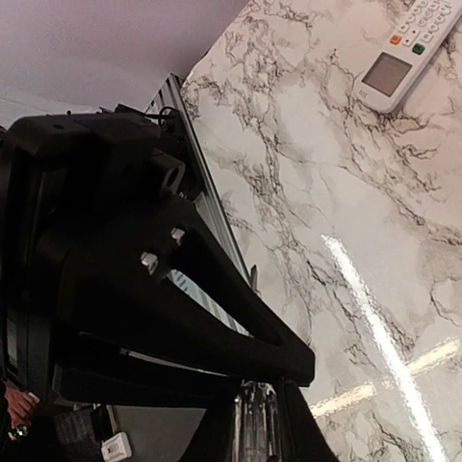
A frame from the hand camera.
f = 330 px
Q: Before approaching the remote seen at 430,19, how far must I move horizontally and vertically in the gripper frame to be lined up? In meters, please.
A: 0.157 m to the right, 0.153 m up.
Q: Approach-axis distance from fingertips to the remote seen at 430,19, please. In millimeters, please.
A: 217 mm.
